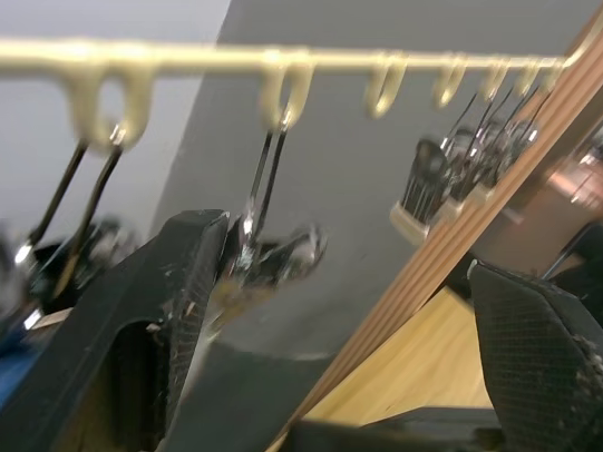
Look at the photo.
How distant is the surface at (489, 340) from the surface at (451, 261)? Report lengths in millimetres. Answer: 426
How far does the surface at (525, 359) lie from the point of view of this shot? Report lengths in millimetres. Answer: 77
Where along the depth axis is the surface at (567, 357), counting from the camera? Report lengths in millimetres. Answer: 66
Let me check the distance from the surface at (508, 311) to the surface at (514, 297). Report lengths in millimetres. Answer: 3
